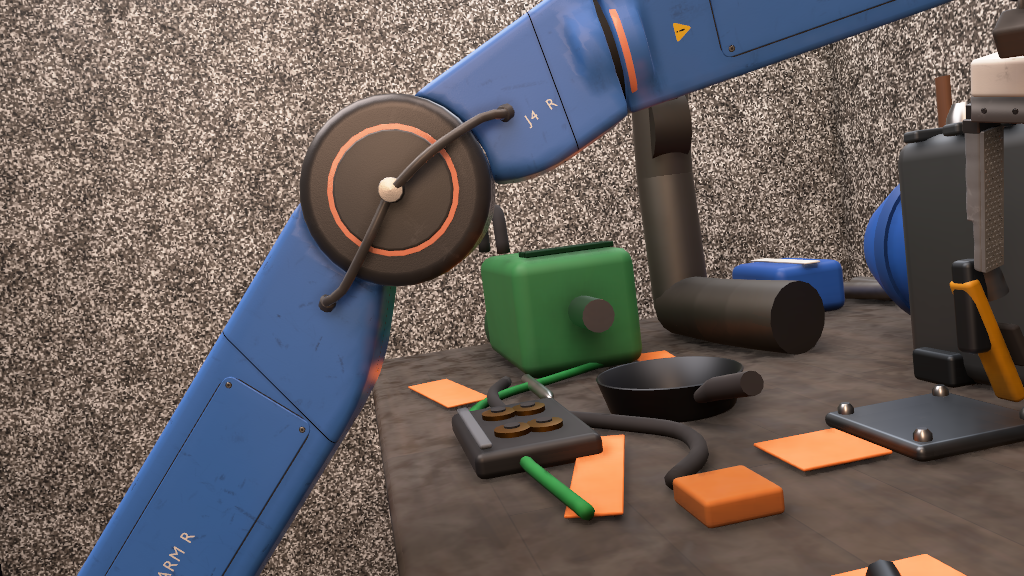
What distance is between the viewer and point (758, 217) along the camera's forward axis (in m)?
2.110

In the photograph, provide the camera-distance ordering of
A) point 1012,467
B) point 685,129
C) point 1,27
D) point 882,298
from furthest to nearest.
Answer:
point 1,27
point 882,298
point 685,129
point 1012,467

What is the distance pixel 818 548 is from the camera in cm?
49.6

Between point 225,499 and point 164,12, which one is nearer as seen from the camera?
point 225,499

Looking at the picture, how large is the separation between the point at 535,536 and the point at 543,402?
0.305m

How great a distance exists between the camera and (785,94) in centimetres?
210.4

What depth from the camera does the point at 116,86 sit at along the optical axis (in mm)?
1779

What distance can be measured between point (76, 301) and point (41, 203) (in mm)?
229

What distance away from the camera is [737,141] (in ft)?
6.841

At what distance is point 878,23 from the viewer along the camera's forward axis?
1.660 feet

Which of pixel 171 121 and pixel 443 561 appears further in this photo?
pixel 171 121

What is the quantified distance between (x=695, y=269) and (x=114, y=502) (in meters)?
1.430

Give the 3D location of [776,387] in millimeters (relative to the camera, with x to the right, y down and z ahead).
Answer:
(303, 114, 907)

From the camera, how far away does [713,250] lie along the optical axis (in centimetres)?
209.0

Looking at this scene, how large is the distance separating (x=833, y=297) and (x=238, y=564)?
3.708 ft

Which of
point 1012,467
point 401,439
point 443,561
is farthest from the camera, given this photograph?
point 401,439

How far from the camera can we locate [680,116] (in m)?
1.257

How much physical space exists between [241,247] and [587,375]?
1.073 m

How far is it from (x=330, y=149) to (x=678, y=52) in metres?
0.226

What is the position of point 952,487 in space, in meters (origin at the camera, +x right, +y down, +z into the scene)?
(0.313, 0.142, 0.564)

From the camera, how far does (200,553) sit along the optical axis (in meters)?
0.520

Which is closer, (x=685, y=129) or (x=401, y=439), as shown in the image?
(x=401, y=439)

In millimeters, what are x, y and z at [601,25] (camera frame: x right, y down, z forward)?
(56, -163, 492)
